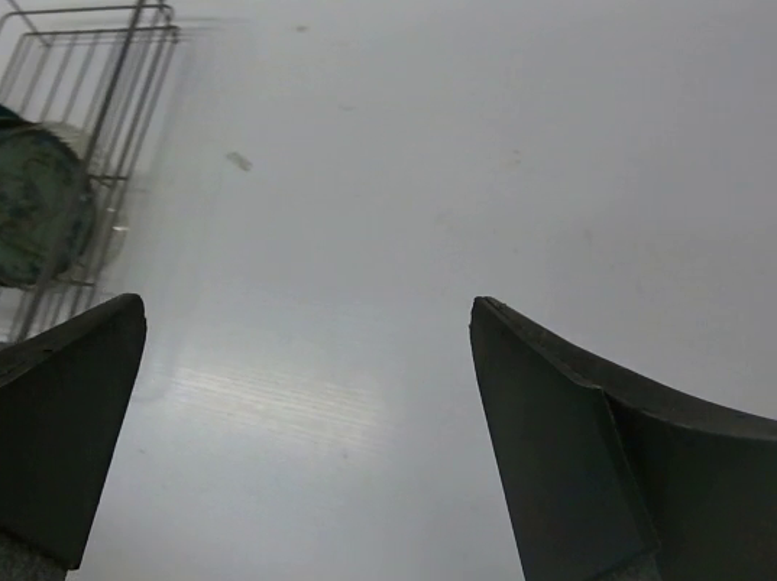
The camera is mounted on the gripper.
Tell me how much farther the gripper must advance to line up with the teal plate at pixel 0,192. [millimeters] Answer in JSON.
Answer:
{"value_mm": 263}
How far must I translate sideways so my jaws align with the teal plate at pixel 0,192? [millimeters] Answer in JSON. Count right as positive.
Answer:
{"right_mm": -282}
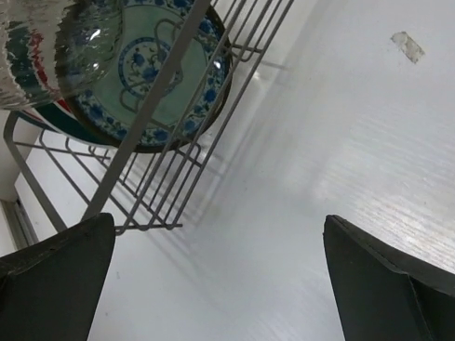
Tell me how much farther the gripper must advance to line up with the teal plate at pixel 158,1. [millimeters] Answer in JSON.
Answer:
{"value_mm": 228}
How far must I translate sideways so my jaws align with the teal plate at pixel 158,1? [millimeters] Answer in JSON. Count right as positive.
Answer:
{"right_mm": -57}
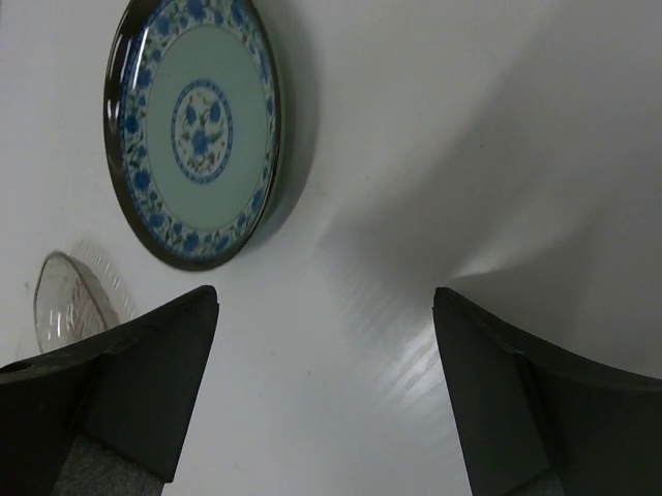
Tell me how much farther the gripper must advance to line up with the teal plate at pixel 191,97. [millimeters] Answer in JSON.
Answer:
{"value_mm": 118}
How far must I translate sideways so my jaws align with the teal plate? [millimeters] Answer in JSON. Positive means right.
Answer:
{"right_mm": -74}
